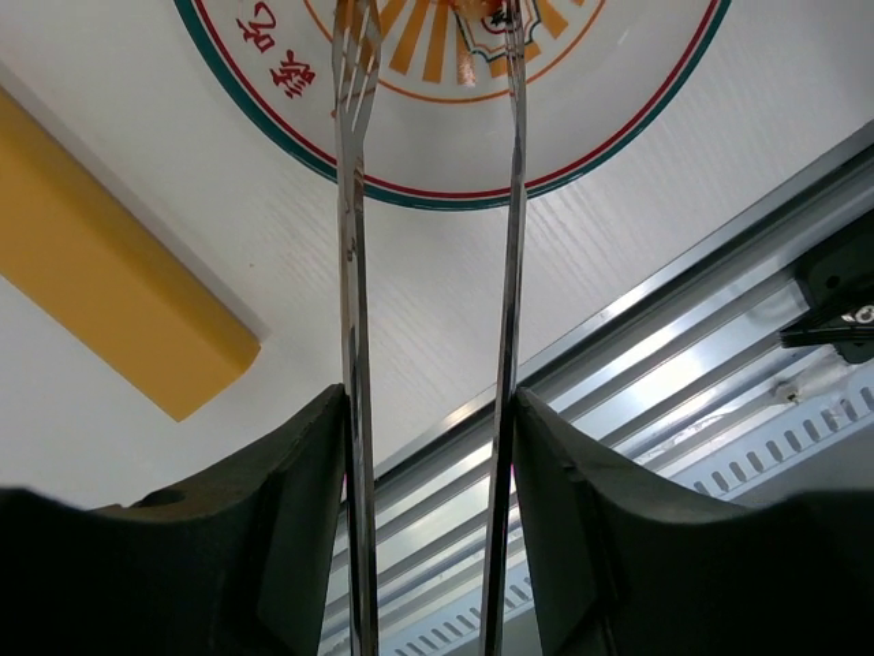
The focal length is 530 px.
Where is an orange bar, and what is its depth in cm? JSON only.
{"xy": [77, 253], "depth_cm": 21.3}
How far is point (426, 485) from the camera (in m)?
0.304
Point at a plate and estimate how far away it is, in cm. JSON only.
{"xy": [608, 62], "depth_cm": 20.4}
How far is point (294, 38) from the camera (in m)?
0.198
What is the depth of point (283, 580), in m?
0.083
